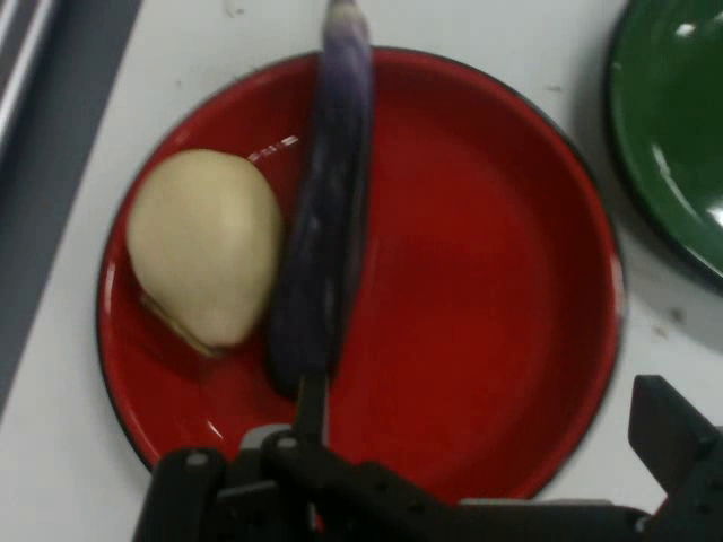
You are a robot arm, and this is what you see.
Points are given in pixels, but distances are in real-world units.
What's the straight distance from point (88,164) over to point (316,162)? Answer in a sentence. Measured point to point, point (88,164) and point (316,162) are 0.154 m apart.
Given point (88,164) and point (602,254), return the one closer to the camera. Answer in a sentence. Looking at point (88,164) and point (602,254), the camera sits closer to point (602,254).
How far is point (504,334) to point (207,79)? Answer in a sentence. In the real scene, point (504,334) and point (207,79) are separated by 0.223 m, point to point.
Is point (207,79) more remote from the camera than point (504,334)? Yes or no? yes
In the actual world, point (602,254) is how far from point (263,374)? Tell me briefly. The 3D distance between point (602,254) and point (263,374) comes to 0.175 m.
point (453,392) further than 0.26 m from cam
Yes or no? yes
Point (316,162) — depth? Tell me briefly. Point (316,162) appears at a camera distance of 0.326 m.
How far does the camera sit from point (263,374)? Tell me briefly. Point (263,374) sits 0.349 m from the camera.
